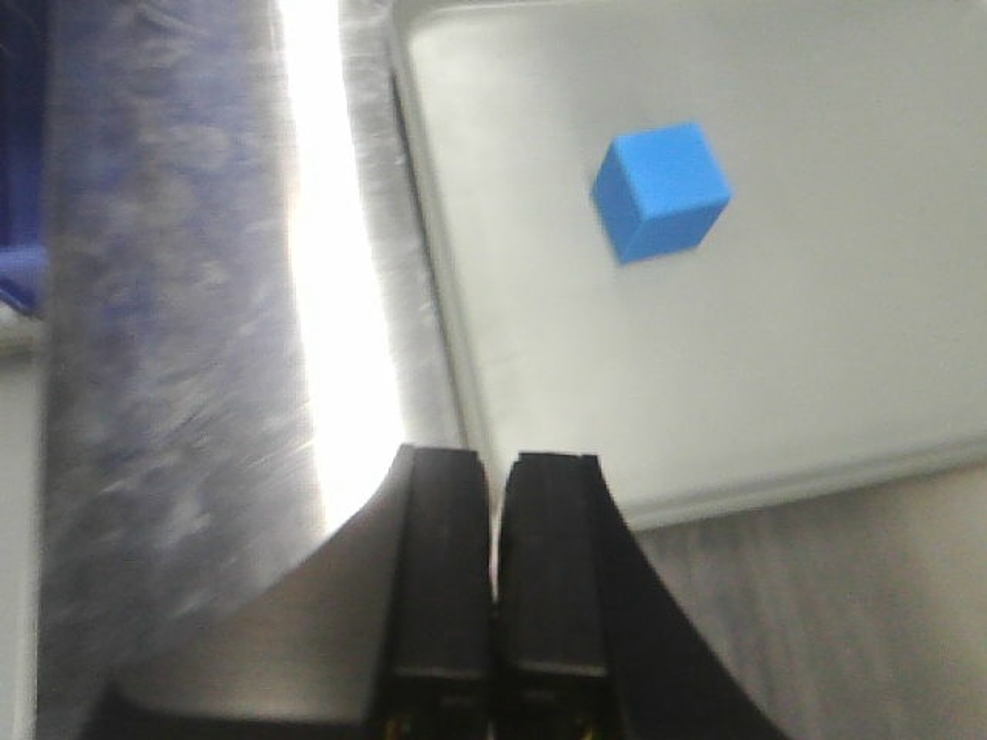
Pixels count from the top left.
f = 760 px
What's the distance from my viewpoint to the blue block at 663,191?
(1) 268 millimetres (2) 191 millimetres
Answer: (1) 268 millimetres
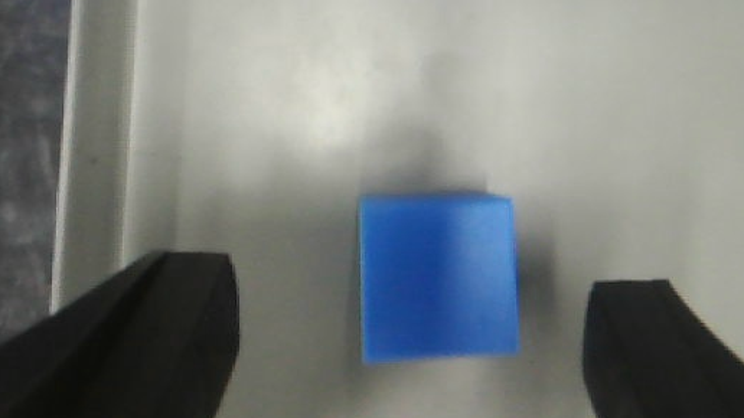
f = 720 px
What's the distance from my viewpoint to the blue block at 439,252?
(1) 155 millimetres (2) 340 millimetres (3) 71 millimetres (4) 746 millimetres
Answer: (1) 155 millimetres
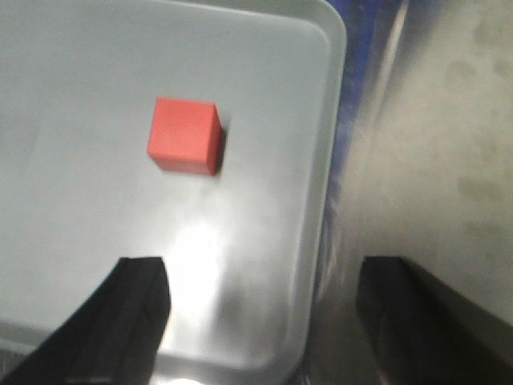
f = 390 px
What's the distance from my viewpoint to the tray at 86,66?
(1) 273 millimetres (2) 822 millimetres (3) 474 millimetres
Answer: (1) 273 millimetres
